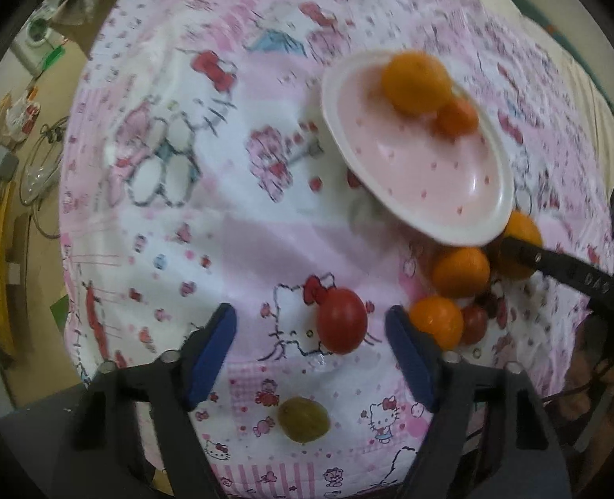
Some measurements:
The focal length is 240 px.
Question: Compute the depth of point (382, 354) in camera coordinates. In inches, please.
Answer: Roughly 5.8in.

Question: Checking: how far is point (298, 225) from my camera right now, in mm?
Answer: Roughly 147mm.

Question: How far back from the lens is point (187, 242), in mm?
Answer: Roughly 129mm.

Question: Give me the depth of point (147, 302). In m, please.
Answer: Roughly 0.117m.

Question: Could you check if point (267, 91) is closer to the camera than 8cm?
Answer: No.

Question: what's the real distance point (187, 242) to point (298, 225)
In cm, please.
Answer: Roughly 6.8cm.

